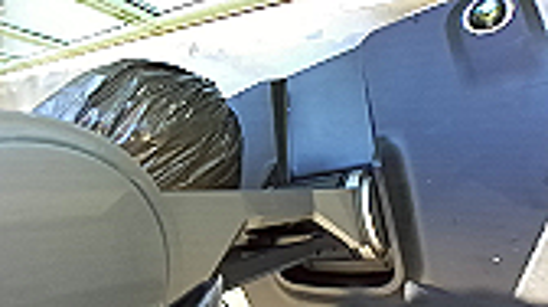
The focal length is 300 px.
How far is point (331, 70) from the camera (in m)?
0.553
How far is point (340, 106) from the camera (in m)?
0.526
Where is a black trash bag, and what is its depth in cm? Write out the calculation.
Position in the image: (141, 102)
Edge pixels: (86, 75), (240, 167)
Span in the image = √((240 − 86)² + (167 − 75)²) = 179 px
Actual span ≈ 21.5 cm
Distance = focal length × actual span ÷ span in the image = 300 × 21.5 ÷ 179 = 36.0 cm
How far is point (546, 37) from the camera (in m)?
0.350
